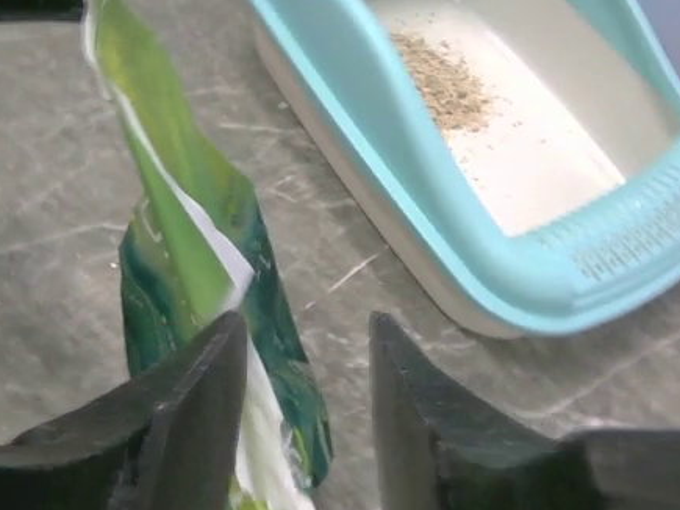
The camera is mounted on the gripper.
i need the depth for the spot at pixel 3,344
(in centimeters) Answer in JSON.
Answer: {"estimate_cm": 45}
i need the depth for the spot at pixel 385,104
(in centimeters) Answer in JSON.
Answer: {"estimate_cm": 46}
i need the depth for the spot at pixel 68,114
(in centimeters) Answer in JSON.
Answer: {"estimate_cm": 56}
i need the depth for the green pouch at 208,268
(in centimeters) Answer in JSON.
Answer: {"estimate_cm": 23}
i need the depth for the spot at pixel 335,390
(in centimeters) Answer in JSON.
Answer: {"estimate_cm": 49}
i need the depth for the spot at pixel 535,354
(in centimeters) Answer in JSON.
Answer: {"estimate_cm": 54}
